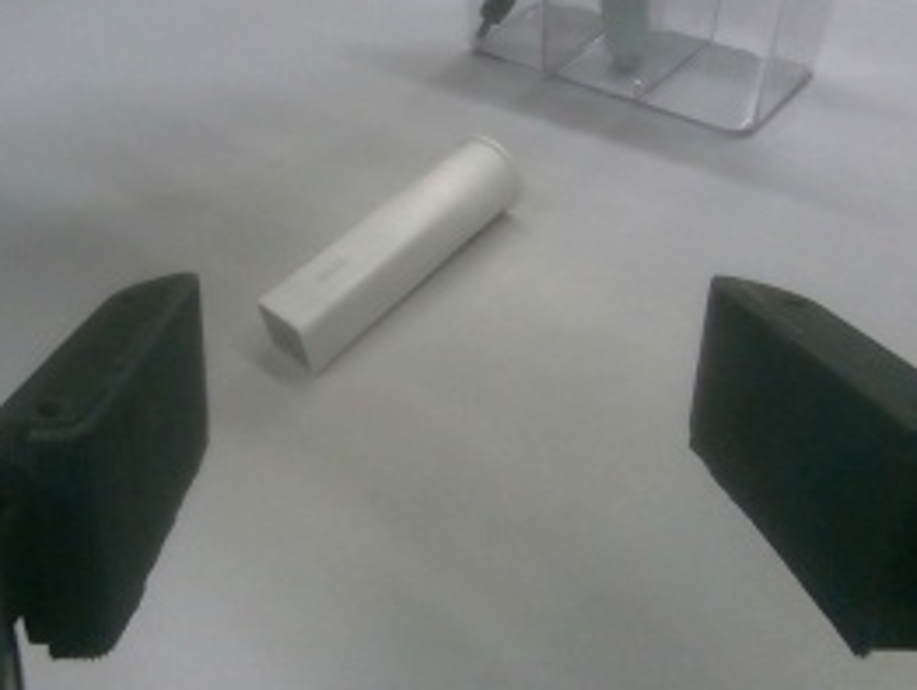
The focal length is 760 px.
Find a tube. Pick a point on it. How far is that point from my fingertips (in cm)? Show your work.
Where the fingertips would meet: at (440, 314), depth ≈ 11.2 cm
Tube: at (393, 253), depth ≈ 21.3 cm
Forward = object depth − fingertip depth = 21.3 − 11.2 = 10.1 cm
Right of the fingertips ≈ -0.5 cm
Down from the fingertips ≈ -1.1 cm
Distance = √(forward² + right² + down²) = √(10.1² + (-0.5)² + (-1.1)²) = 10.2 cm
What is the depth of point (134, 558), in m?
0.075
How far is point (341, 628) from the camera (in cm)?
15.9
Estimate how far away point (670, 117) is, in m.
0.279
